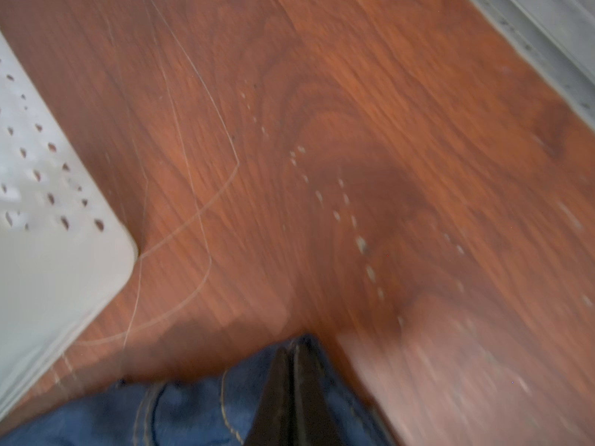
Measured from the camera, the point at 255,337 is 11.1 centimeters away.
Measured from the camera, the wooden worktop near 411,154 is 8.8 centimeters away.
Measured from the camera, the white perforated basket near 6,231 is 8.0 centimeters away.
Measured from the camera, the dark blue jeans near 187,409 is 11.7 centimeters away.
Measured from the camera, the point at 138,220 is 12.4 centimeters away.
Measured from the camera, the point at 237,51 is 10.3 centimeters away.
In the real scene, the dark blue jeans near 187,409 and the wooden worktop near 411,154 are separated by 14.1 centimeters, point to point.
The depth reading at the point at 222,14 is 10.3 centimeters.
